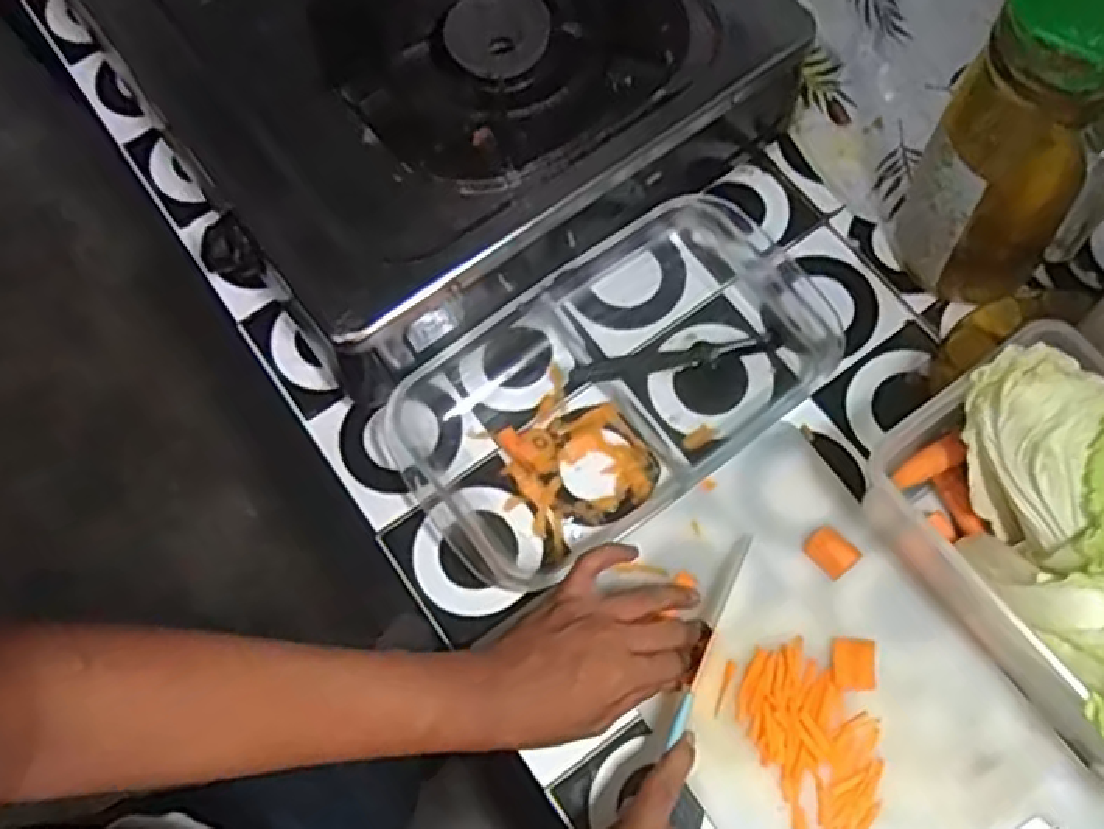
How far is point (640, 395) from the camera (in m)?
0.598
